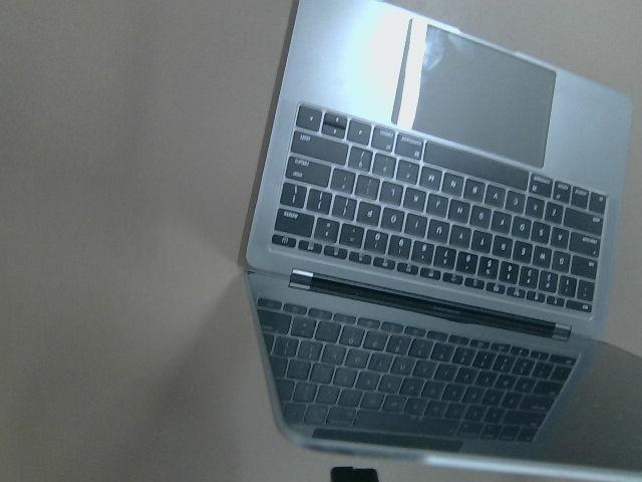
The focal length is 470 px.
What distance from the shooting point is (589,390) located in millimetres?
219

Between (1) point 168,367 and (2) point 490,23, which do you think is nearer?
(1) point 168,367

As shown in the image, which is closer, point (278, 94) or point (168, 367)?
point (168, 367)

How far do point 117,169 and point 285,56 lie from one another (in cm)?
14.1

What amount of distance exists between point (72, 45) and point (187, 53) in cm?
7.1

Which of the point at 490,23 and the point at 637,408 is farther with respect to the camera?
the point at 490,23

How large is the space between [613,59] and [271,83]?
31.2 cm

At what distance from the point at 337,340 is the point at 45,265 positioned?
200mm

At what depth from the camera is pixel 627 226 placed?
1.345ft

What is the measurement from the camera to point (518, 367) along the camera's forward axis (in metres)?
0.230

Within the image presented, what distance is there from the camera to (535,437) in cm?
14.7

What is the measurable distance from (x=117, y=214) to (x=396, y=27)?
0.243 meters

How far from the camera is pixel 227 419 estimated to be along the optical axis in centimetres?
31.3

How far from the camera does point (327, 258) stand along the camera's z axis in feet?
1.080

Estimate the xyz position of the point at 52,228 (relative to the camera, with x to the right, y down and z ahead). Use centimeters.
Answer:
(-16.8, -1.0, 29.2)

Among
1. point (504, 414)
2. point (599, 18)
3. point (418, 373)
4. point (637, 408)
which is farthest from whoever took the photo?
point (599, 18)

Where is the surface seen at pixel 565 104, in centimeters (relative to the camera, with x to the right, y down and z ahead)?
(20.4, -11.6, 39.0)

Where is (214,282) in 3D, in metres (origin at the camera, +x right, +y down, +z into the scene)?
(-0.073, 0.026, 0.316)

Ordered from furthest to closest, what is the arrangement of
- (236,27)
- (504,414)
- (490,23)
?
(490,23), (236,27), (504,414)

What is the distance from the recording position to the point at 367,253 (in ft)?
1.106

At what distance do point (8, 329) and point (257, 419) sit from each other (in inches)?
6.50

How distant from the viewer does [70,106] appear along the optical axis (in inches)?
11.72

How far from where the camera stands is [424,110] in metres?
0.355
